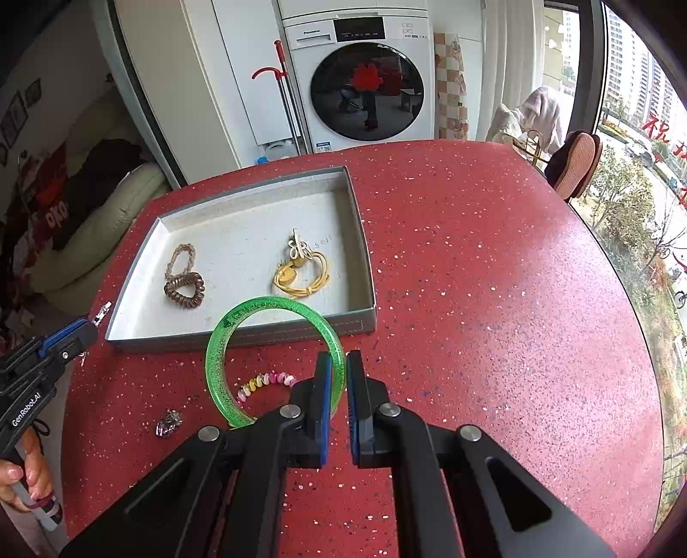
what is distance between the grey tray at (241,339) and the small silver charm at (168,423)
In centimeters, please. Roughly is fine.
11
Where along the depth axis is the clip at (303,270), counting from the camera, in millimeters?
254
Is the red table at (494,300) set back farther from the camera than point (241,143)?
nope
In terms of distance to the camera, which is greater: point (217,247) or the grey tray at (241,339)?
point (217,247)
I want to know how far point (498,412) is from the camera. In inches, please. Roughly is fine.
6
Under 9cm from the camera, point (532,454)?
nope
